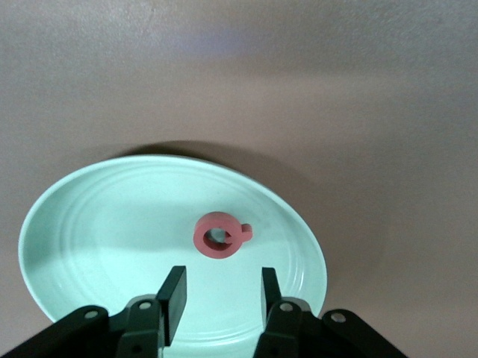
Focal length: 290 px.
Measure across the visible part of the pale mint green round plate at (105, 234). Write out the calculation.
True size: about 18.8 cm
Opposite edges: (30, 209), (322, 302)
Size in the image = sqrt((322 - 30)^2 + (302 - 209)^2) = 306 px
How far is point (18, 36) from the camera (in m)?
0.144
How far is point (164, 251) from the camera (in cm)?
20.7
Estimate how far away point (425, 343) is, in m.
0.262
